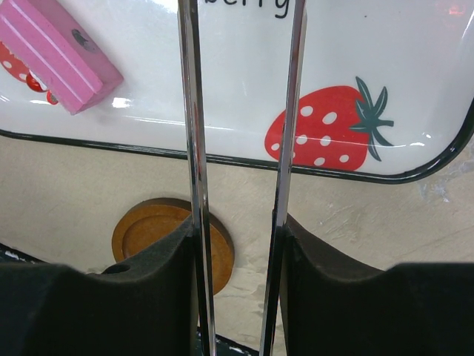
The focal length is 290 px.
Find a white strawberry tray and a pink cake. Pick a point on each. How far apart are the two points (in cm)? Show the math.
White strawberry tray: pixel (415, 175), depth ≈ 19.6 cm
Pink cake: pixel (55, 55), depth ≈ 16.9 cm
Gap in the image plane ≈ 23.8 cm
Depth gap = 19.6 − 16.9 = 2.7 cm
Straight-line distance = √(gap in the image plane² + depth gap²) = √(23.8² + 2.7²) = 24.0 cm
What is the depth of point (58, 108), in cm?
21.1
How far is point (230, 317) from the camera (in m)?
0.301
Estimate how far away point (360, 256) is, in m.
0.251
